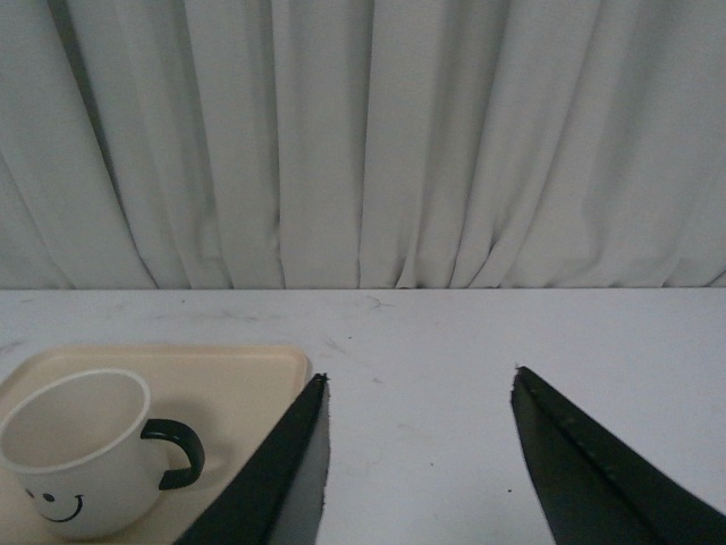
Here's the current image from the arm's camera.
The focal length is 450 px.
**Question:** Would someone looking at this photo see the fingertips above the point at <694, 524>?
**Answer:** Yes.

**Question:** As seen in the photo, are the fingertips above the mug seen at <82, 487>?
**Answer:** Yes.

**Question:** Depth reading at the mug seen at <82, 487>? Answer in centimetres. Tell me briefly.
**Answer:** It's roughly 28.3 centimetres from the lens.

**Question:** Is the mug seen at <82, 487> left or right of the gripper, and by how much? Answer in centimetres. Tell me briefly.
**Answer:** 18.6 centimetres to the left, roughly.

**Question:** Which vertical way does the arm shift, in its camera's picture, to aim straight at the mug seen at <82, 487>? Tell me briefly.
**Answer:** Down from the camera's view.

